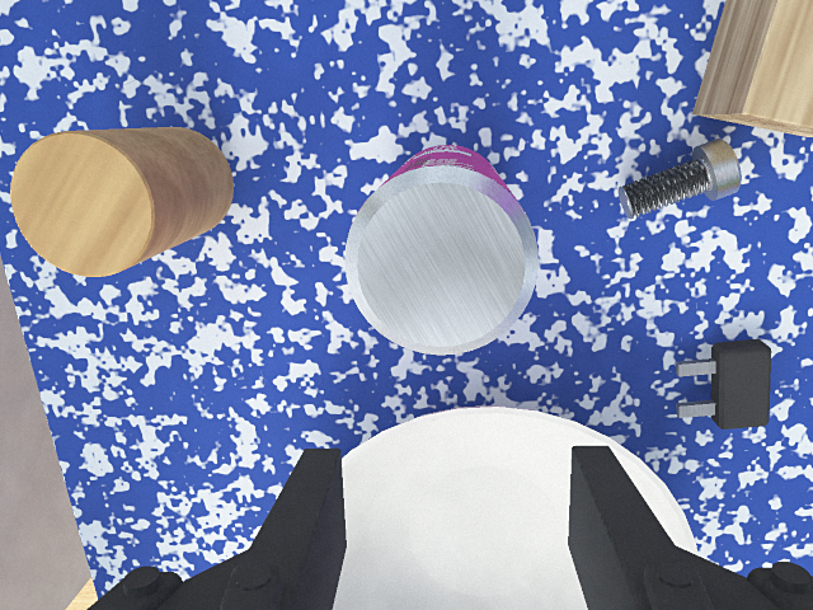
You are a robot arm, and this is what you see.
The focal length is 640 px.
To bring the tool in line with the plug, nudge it right.
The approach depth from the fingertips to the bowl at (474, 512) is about seven inches.
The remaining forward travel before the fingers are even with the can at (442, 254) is two inches.
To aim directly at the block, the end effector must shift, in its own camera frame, up.
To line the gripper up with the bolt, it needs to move four inches to the right.
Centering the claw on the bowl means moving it one inch to the right and five inches down.
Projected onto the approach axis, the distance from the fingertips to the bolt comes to seven inches.
